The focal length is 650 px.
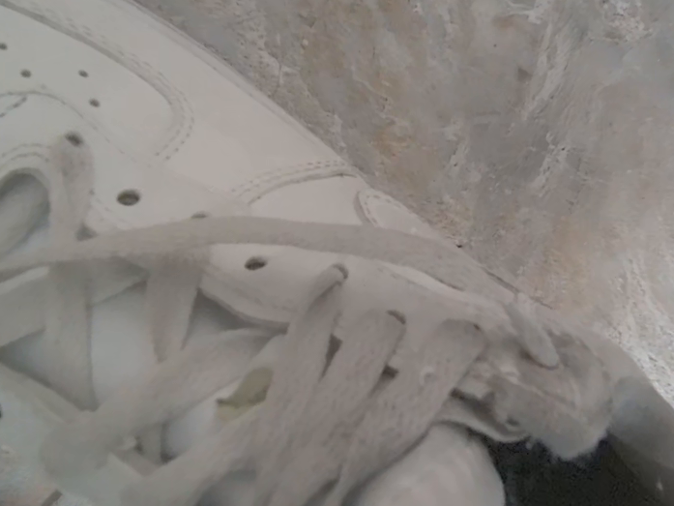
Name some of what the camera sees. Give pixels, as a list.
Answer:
- tongue (408, 502)

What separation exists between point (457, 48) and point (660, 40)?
0.083 m

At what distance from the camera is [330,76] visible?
193mm

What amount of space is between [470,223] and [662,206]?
3.25 inches

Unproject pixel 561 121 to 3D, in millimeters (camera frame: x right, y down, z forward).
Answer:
(78, -42, 219)

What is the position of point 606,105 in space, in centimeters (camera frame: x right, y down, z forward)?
(9.7, -4.9, 22.4)

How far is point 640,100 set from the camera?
0.228 metres

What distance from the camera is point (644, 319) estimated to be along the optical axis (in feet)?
0.791

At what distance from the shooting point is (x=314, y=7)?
189 mm

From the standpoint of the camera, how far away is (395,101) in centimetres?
20.1

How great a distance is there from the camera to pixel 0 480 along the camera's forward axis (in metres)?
0.182

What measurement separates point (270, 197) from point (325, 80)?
70mm

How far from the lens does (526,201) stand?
219 mm

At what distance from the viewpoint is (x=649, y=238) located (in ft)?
0.778
